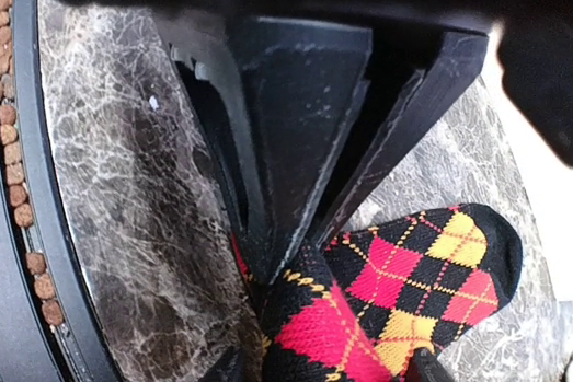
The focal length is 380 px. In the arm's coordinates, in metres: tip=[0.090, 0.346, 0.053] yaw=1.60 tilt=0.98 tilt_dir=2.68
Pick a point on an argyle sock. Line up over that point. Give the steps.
Argyle sock: at (396, 287)
Where the gripper would land: (325, 361)
Error right in the image ≈ 0.067 m
Error up in the image ≈ 0.025 m
Image right, in the arm's axes = (cos(yaw), sin(yaw)) = (cos(1.60), sin(1.60)) = (-0.029, 1.000)
Image up, in the arm's axes = (-sin(yaw), cos(yaw)) = (-1.000, -0.029)
Move = error right * image right + error up * image up = 0.067 * (-0.029, 1.000) + 0.025 * (-1.000, -0.029) = (-0.027, 0.066) m
Target = tip + move = (0.090, 0.346) + (-0.027, 0.066) = (0.063, 0.412) m
Length of the move = sqrt((-0.027)^2 + 0.066^2) = 0.071 m
Lined up before moving (within 0.02 m)? 0.071 >= 0.02, so no
